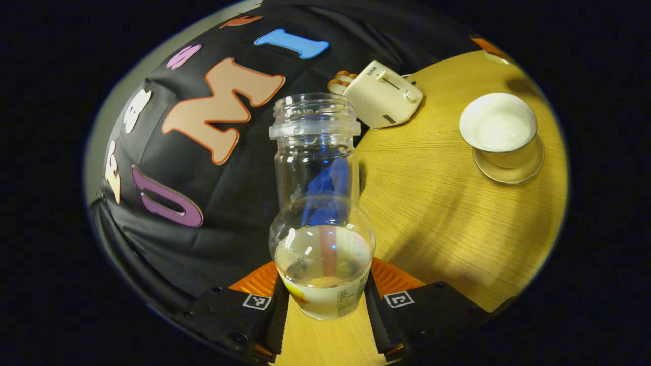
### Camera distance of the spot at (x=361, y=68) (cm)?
39 cm, roughly.

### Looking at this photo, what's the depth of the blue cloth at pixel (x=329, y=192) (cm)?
I'd estimate 8 cm.

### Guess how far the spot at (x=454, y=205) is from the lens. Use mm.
About 137 mm from the camera.

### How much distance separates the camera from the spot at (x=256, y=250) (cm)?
About 50 cm from the camera.

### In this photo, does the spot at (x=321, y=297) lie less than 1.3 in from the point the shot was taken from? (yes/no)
No.

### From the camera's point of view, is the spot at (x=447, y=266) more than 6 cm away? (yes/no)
Yes.

